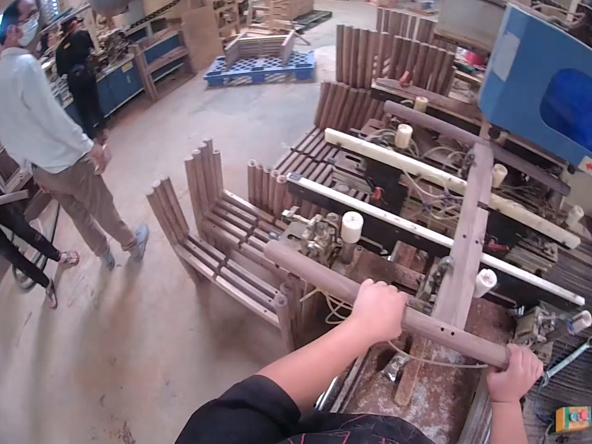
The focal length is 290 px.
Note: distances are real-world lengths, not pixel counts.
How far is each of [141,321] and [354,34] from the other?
184.3cm

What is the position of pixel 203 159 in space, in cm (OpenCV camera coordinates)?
(-38.8, -24.9, 111.0)

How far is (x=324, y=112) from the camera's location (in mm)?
1449

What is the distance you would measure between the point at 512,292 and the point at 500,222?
23.4 centimetres

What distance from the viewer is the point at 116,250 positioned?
4.926 feet

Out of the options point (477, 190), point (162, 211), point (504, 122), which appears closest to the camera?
point (504, 122)

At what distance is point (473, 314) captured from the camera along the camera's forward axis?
1.909 ft

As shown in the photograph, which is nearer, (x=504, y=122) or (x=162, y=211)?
(x=504, y=122)

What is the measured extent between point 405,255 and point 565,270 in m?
0.619

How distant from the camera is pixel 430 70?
41.46 inches

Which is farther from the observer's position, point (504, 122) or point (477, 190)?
point (477, 190)

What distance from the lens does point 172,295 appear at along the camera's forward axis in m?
1.421

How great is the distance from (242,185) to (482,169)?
1876 mm

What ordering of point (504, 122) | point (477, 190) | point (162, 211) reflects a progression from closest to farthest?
1. point (504, 122)
2. point (477, 190)
3. point (162, 211)

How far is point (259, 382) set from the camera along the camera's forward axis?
0.338 m

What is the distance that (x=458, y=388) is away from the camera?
0.665 meters

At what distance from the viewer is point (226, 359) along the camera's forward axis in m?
1.337

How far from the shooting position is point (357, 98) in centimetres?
129.6

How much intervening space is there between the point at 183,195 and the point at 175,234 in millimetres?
1006

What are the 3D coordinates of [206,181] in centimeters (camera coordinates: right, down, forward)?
(-39.3, -16.8, 118.2)

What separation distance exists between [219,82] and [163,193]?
2114 mm

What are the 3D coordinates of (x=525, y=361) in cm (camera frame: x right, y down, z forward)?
(39.3, 26.2, 33.6)
